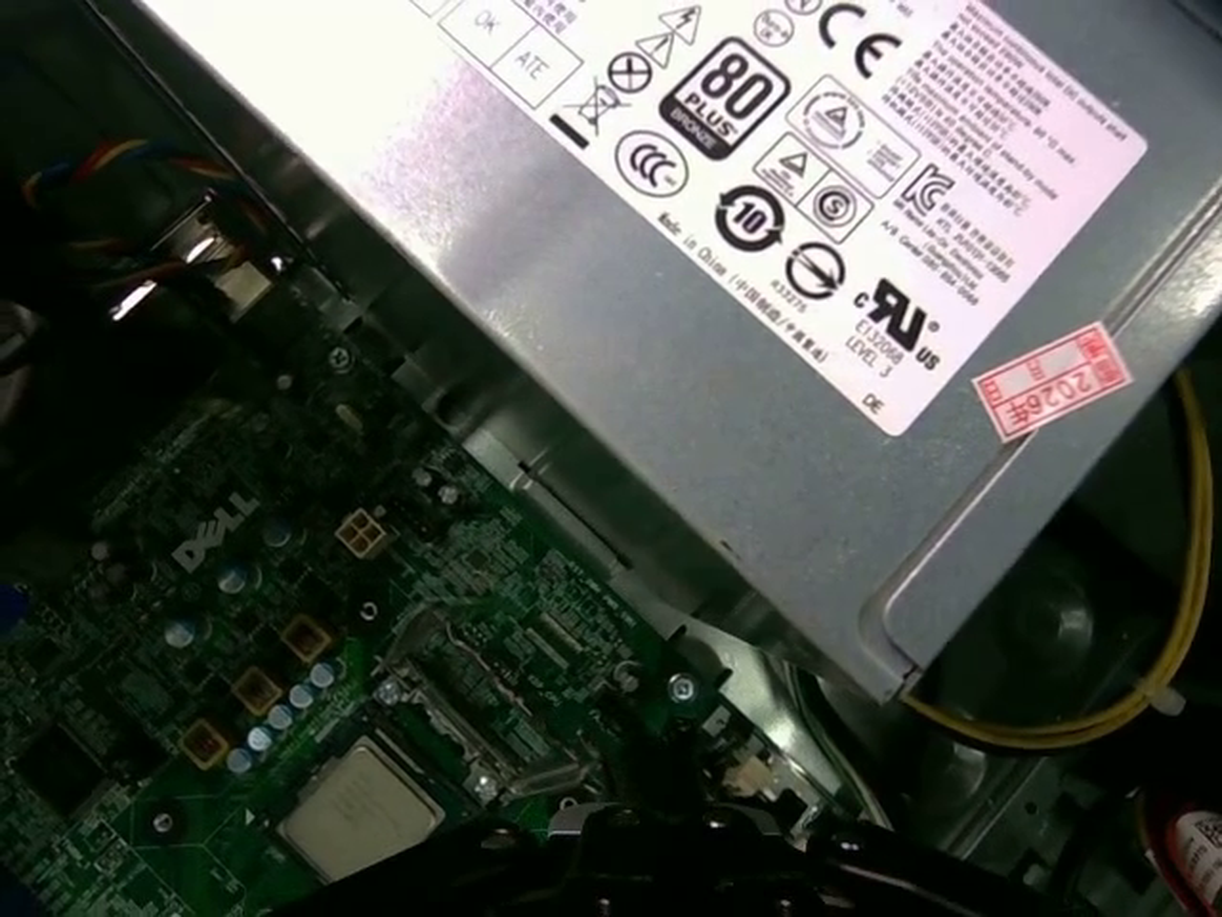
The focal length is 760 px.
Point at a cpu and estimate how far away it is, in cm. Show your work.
Pixel: (359, 809)
Opposite edges: (313, 866), (406, 773)
Span in the image = sqrt((406 - 313)^2 + (866 - 773)^2) = 132 px
Real span: about 3.3 cm
Depth = focal length * real span / span in the image = 760 * 3.3 / 132 = 19.0 cm
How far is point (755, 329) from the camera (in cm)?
7.3
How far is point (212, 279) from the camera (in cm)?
18.4
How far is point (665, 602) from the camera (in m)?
0.21
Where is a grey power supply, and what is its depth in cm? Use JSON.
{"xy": [669, 287], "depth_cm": 7.4}
